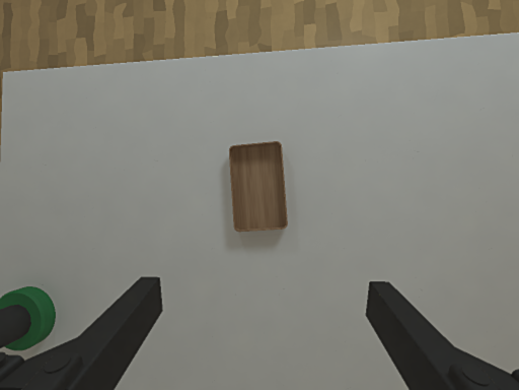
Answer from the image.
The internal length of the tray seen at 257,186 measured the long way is 12.0 cm.
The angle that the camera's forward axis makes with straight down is 6 deg.
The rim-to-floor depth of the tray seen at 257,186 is 1.4 cm.
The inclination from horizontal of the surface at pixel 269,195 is 0 deg.
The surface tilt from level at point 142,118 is 0 deg.
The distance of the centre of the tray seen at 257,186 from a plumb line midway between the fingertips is 6.8 cm.
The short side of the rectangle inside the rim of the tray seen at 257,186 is 7.2 cm.
